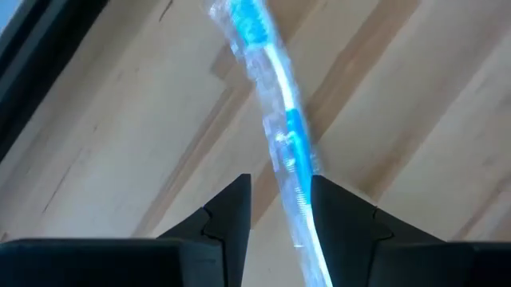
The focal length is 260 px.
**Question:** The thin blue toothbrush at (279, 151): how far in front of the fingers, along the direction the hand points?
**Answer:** Approximately 29 millimetres.

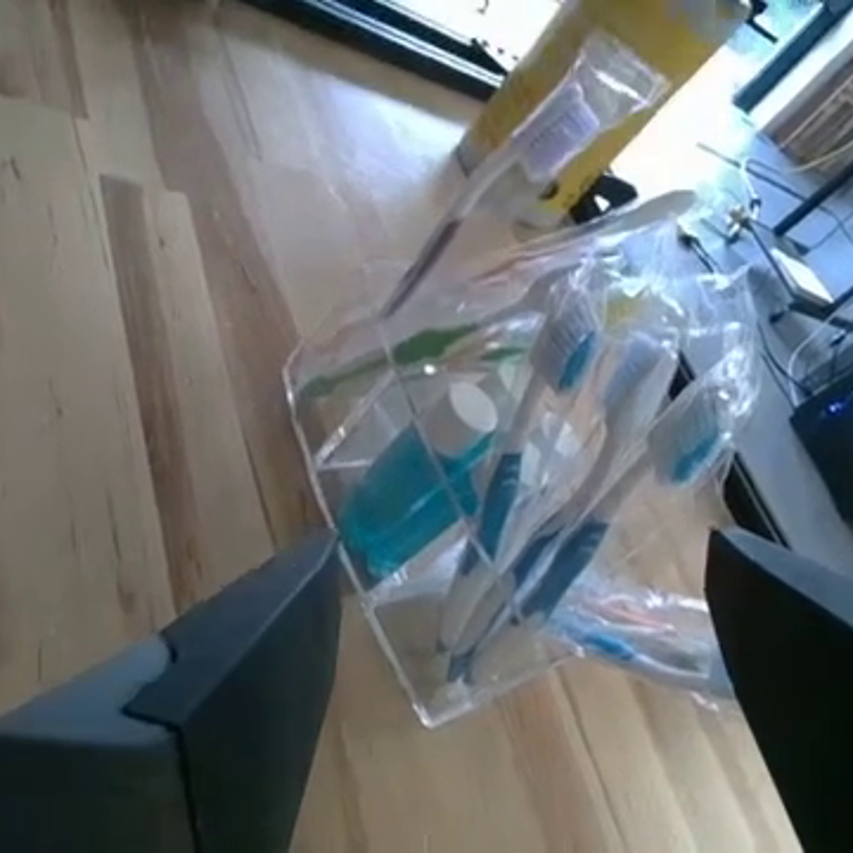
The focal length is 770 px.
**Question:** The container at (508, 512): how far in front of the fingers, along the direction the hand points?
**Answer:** Approximately 141 millimetres.

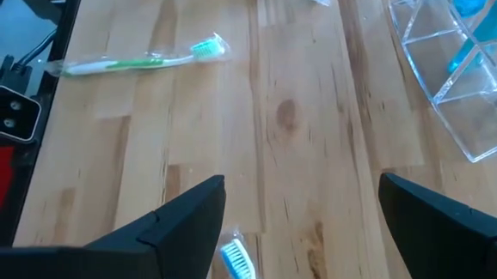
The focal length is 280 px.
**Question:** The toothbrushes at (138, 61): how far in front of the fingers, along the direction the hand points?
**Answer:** Approximately 205 millimetres.

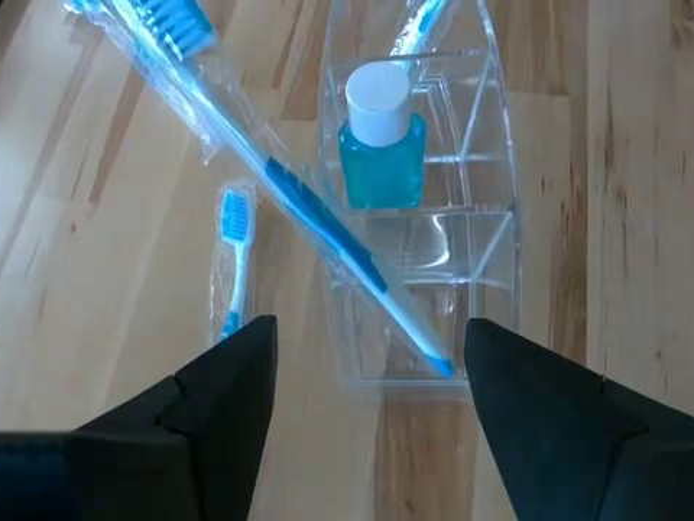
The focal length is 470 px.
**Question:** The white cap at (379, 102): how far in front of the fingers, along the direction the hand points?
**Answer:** Approximately 70 millimetres.

